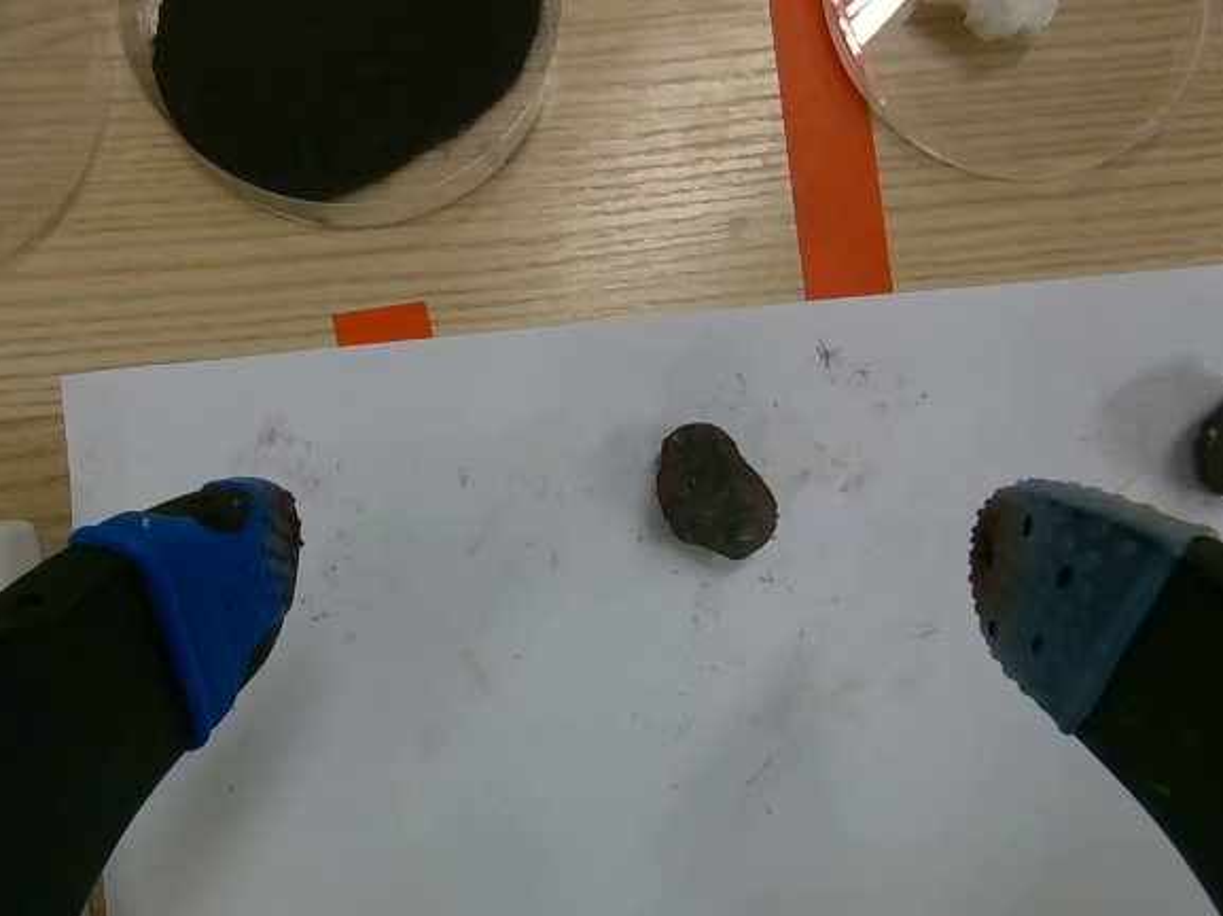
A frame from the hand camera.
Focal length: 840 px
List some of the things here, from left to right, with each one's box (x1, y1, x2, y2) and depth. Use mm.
clear petri dish: [121, 0, 562, 227], 181 mm
black powder: [153, 0, 543, 201], 177 mm
red tape strip: [333, 301, 435, 346], 179 mm
dark brown rock: [657, 422, 778, 560], 156 mm
red tape strip: [772, 0, 892, 299], 186 mm
clear petri dish: [822, 0, 1221, 180], 190 mm

